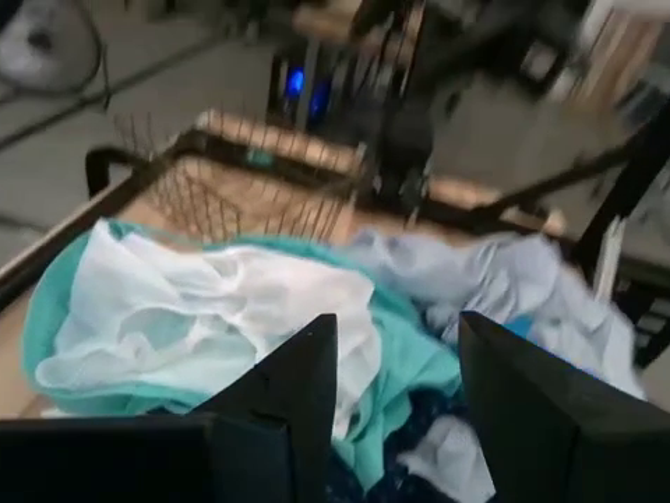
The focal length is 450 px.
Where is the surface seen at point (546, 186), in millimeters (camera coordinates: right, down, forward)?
(344, -105, 714)

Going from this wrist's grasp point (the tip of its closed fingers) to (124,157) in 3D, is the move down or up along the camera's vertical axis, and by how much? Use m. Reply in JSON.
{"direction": "up", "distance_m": 0.162}

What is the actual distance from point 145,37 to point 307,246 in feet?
13.297

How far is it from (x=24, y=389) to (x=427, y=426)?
0.377 metres

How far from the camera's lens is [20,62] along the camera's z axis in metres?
2.486

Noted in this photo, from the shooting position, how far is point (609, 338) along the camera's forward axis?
584 mm

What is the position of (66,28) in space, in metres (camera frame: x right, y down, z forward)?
(-1.448, -1.203, 2.522)

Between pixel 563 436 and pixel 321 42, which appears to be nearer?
pixel 563 436

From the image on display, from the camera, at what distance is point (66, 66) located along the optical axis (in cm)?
259.8

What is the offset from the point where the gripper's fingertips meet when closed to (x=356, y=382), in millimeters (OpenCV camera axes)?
(3, 93, 281)

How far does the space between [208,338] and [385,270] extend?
0.853ft

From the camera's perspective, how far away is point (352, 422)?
1.284ft

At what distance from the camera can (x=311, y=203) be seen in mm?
780

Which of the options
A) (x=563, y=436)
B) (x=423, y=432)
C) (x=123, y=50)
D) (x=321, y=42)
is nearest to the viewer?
(x=563, y=436)

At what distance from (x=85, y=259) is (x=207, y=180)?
1.185ft

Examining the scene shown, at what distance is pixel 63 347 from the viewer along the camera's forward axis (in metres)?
0.414

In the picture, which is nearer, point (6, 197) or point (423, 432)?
point (423, 432)

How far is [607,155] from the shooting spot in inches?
26.28

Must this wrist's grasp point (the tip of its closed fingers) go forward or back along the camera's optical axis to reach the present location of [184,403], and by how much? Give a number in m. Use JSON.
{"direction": "forward", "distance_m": 0.252}

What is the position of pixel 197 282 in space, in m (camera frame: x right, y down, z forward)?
(-0.123, 0.028, 0.416)

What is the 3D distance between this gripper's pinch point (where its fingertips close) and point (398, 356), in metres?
0.351

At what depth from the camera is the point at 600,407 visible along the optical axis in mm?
60

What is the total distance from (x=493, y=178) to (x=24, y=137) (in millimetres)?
2747

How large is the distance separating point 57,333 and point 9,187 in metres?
1.975

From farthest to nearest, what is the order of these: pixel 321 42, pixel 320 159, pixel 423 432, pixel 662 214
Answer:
pixel 662 214
pixel 321 42
pixel 320 159
pixel 423 432

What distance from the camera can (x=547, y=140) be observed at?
12.894ft

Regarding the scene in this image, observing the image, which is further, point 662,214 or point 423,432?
point 662,214
